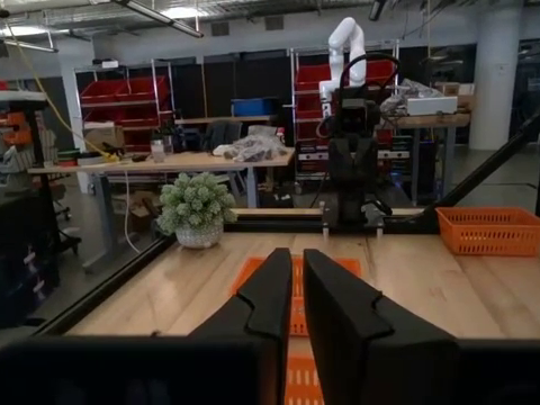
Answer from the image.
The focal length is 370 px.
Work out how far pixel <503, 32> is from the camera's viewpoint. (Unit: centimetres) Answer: 434cm
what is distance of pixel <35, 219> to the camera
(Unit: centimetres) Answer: 229cm
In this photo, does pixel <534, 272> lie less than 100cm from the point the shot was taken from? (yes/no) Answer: Yes
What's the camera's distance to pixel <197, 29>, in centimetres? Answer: 471cm
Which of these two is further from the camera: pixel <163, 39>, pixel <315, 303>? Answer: Pixel <163, 39>
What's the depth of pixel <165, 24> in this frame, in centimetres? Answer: 462cm
